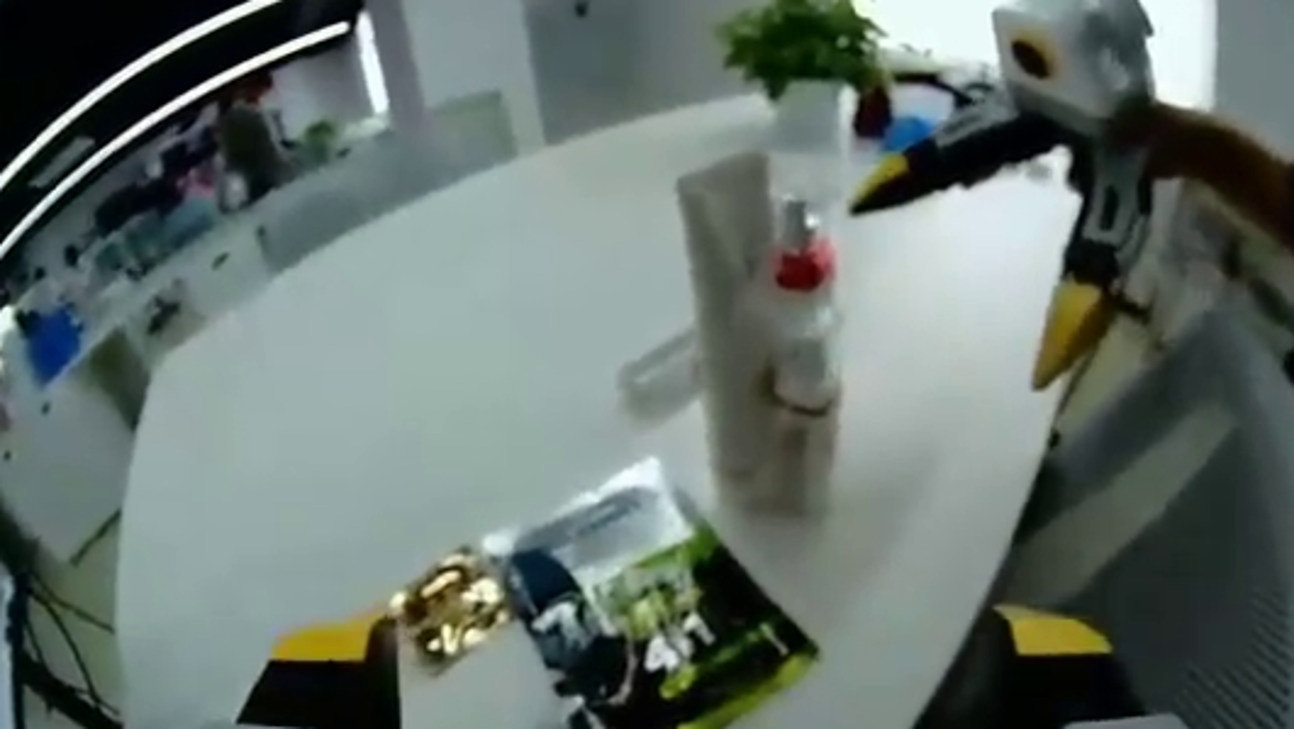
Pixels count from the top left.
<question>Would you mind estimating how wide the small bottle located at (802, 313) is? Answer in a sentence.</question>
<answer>The breadth of the small bottle located at (802, 313) is about 2.7 centimeters.</answer>
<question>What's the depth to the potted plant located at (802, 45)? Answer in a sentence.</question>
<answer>The estimated depth of the potted plant located at (802, 45) from the camera is 76.6 centimeters.</answer>
